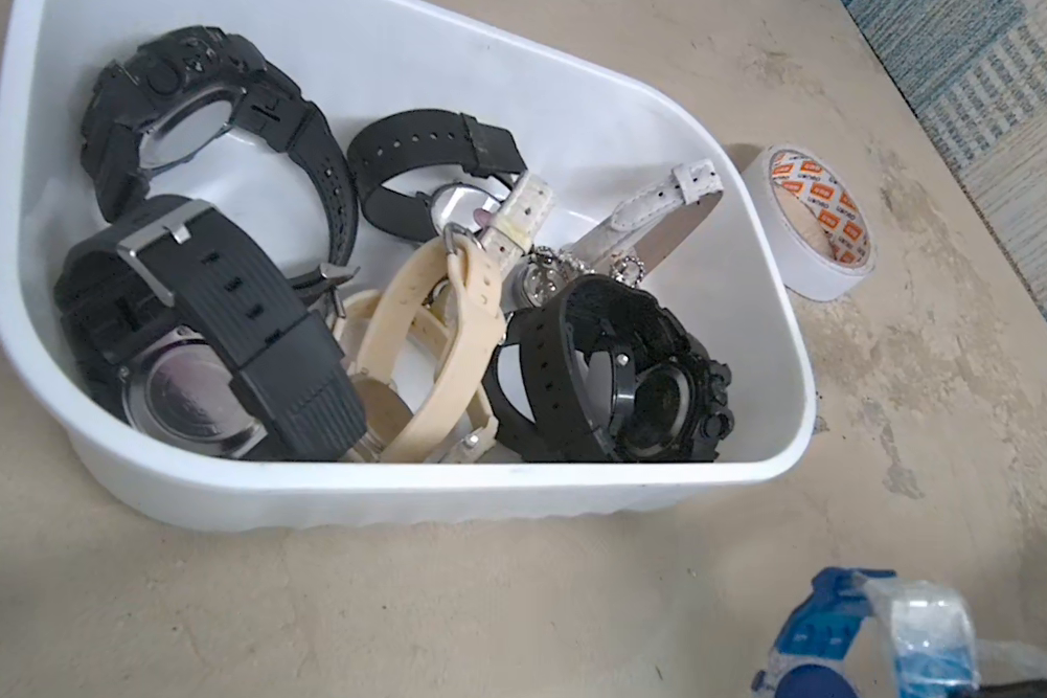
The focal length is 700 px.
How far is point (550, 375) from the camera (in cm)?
22.8
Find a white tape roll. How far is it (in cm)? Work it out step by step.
Location: (821, 269)
Edges: (782, 145), (843, 294)
Size in pixels = √((843 - 782)² + (294 - 145)²) = 161 px
Physical size ≈ 9.6 cm
Depth = focal length × physical size / size in pixels = 700 × 9.6 / 161 = 41.7 cm
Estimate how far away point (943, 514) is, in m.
0.381
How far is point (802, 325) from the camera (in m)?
0.391
